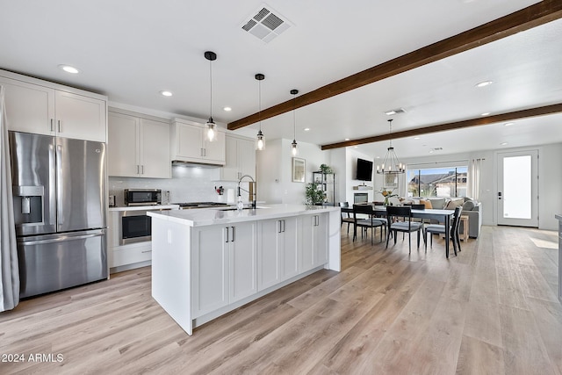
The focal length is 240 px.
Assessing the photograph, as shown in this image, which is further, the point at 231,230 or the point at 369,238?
the point at 369,238

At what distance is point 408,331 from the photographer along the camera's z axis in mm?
1979

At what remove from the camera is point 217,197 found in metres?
5.02

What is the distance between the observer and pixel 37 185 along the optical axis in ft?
8.69

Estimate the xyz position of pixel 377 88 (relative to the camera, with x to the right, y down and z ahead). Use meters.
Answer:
(1.33, -1.37, 3.28)

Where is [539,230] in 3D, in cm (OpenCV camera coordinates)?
(759, 126, 698)

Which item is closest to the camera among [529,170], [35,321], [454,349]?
[454,349]

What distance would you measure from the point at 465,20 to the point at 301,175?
5.08m

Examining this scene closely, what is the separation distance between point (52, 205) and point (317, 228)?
3.19 meters

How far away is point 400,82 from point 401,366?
121 inches

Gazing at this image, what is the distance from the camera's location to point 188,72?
2838 mm

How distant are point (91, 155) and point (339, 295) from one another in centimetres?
348

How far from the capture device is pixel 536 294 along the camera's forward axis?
2646 millimetres

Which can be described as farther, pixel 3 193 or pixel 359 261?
pixel 359 261

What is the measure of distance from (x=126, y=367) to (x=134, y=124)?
11.2 ft

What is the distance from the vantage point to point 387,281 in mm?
3045

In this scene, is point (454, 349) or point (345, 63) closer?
point (454, 349)

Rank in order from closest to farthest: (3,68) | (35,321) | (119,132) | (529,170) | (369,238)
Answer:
(35,321), (3,68), (119,132), (369,238), (529,170)

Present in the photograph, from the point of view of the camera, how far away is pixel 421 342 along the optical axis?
1839 mm

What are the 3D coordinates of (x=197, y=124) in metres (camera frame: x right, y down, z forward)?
(-1.54, -1.16, 4.36)

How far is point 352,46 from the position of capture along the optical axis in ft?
7.70

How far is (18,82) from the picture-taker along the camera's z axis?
2.64 m

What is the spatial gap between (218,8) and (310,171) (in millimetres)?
5674
